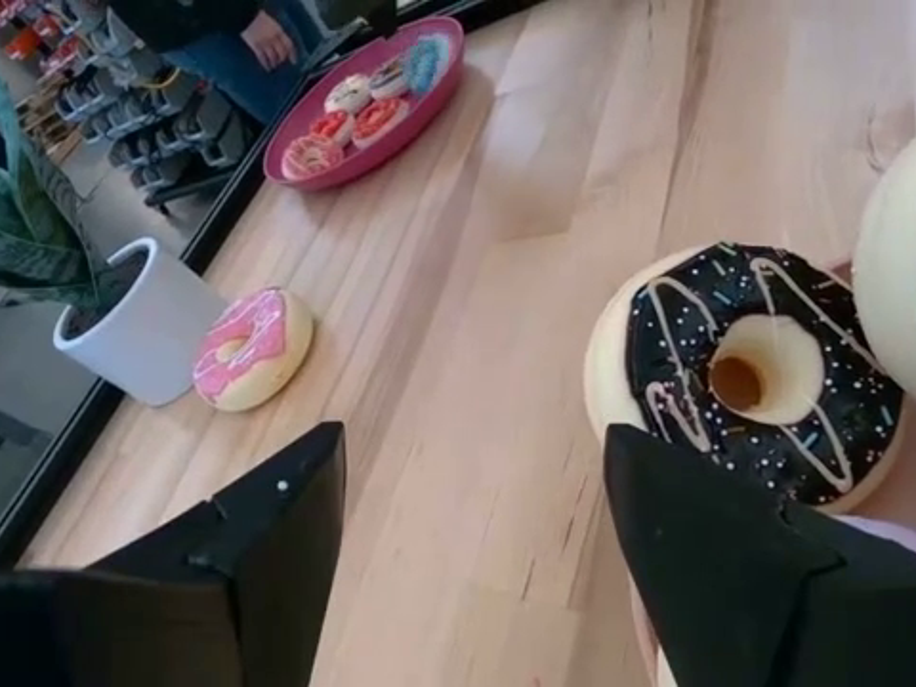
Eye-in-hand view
Query: Of the two ends of the x-interval covering the chocolate donut located at (758, 384) and the pink donut located at (254, 346), which, right or left, is set by the chocolate donut located at (758, 384)?
Result: right
Query: If the pink donut located at (254, 346) swapped spots with whatever lies at the centre of the frame, would the pink donut located at (254, 346) head right or left?
Result: right
Query: When the gripper slides sideways to push the chocolate donut located at (758, 384), which side of the gripper leads, left or right, from the camera's view?
Result: right
Query: Considering only the pink donut located at (254, 346) and the chocolate donut located at (758, 384), is the chocolate donut located at (758, 384) in the foreground or the background?
Result: the foreground
